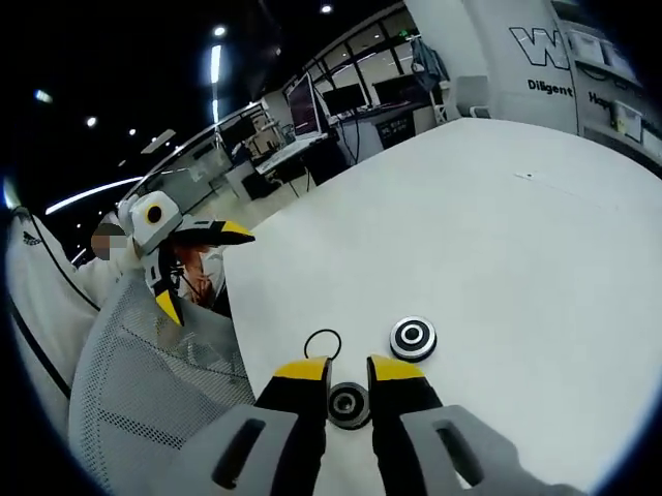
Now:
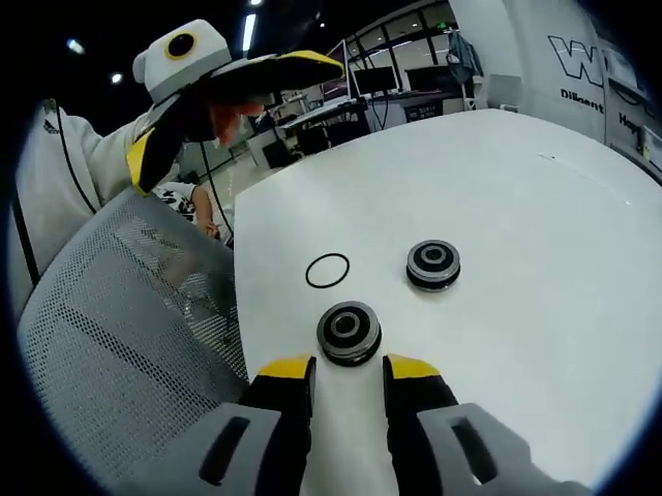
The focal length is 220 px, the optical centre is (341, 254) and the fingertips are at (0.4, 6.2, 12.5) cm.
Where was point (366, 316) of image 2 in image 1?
[360, 395]
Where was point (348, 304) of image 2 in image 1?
[344, 385]
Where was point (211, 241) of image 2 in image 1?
[208, 311]
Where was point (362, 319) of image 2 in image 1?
[357, 397]
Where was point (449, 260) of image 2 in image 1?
[427, 337]
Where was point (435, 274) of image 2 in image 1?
[416, 352]
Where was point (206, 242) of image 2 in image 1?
[203, 314]
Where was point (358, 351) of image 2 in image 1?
[356, 422]
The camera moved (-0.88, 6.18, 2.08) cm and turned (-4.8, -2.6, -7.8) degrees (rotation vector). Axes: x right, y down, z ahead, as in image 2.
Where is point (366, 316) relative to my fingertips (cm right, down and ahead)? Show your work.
Match in image 1: (360, 395)
Lens distortion: too large to triangulate
Depth by eye ≈ 13.8 cm
Right of the camera ≈ 1.7 cm
Down from the camera ≈ 4.1 cm
From the fingertips = (right, down, depth) − fingertips = (1.7, 4.1, 13.8) − (0.4, 6.2, 12.5) = (1.3, -2.1, 1.3) cm
Would closing now pinch that exact spot? no
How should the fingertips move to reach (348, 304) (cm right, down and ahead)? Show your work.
Match in image 1: (344, 385)
Lens distortion: too large to triangulate
Depth by eye ≈ 15.0 cm
Right of the camera = (x − centre x) × depth ÷ focal length = (348 − 341) × 15.0 ÷ 220 = 0.5 cm
Down from the camera = (y − centre y) × depth ÷ focal length = (304 − 254) × 15.0 ÷ 220 = 3.4 cm
From the fingertips = (right, down, depth) − fingertips = (0.5, 3.4, 15.0) − (0.4, 6.2, 12.5) = (0.1, -2.8, 2.5) cm
Would closing now pinch that exact spot? no
